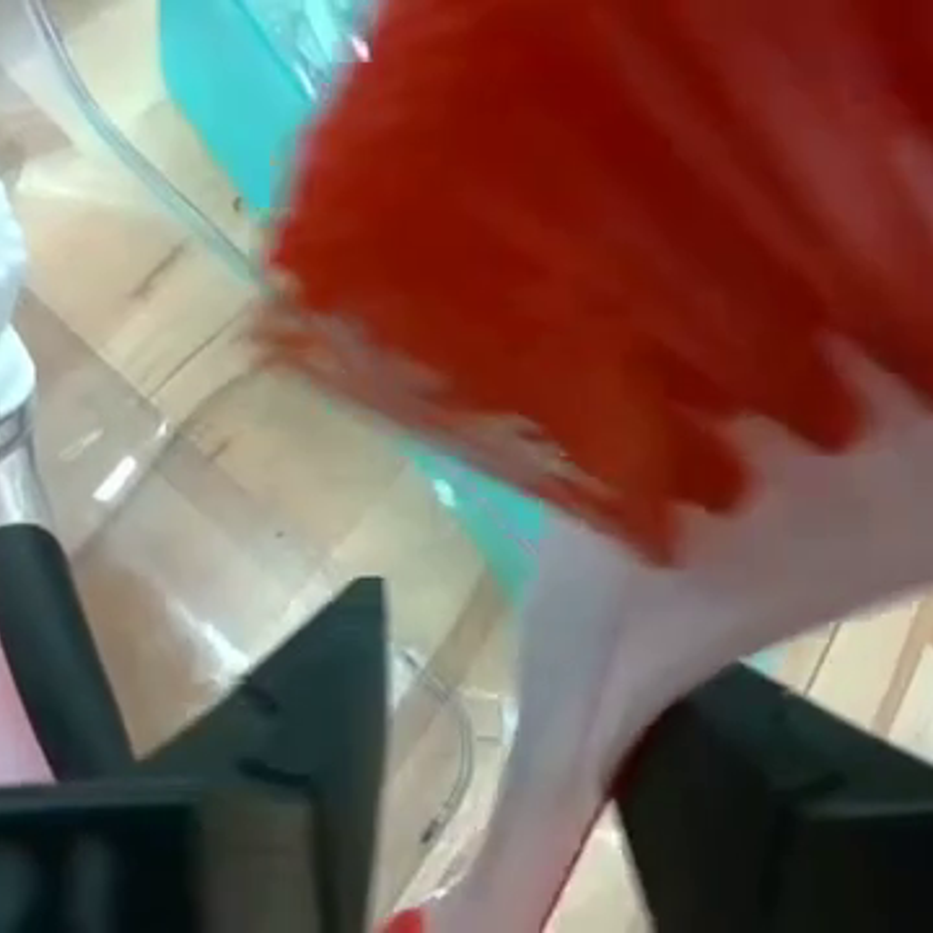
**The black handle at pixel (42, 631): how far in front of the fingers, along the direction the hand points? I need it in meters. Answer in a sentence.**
Only counting the approach direction, the black handle at pixel (42, 631) is forward of the fingertip plane by 0.050m.

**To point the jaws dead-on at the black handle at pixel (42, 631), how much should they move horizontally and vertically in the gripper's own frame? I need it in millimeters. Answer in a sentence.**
Aligning the claw with the black handle at pixel (42, 631) in the tool frame takes 86mm left and 31mm down.

